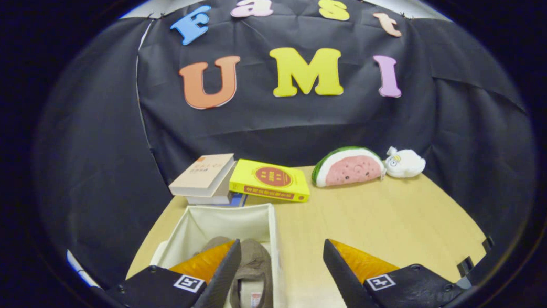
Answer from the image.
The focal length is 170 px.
Operator: Tell me how far into the scene the surface at (x=286, y=252) sits, measured from the camera.
Robot: Roughly 33.1 centimetres.
Operator: I need to know: is the surface at (x=345, y=55) nearer the camera than the surface at (x=205, y=245) is?
Robot: no
Operator: What is the distance between the camera and the surface at (x=307, y=235)?
Robot: Depth: 37.8 centimetres.
Operator: Assess if the surface at (x=181, y=238) is at a larger distance from the camera than the surface at (x=188, y=274).
Robot: yes
Operator: The surface at (x=329, y=72): less than 110 centimetres from camera?
Robot: yes
